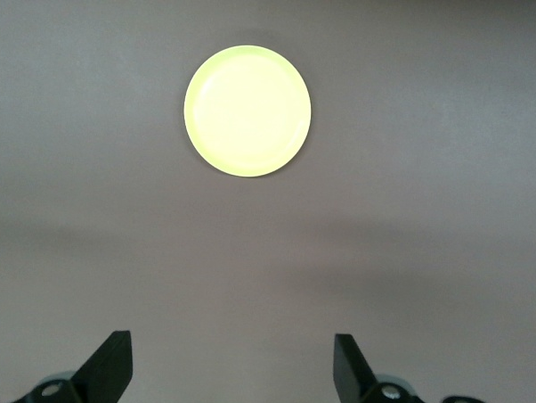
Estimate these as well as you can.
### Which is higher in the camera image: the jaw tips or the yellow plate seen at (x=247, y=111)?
the yellow plate seen at (x=247, y=111)

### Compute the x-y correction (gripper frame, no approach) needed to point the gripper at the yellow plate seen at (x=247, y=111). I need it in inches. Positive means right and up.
[-0.2, 6.8]

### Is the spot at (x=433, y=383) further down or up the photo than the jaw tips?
down

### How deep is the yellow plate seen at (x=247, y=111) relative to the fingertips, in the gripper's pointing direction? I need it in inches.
14.7

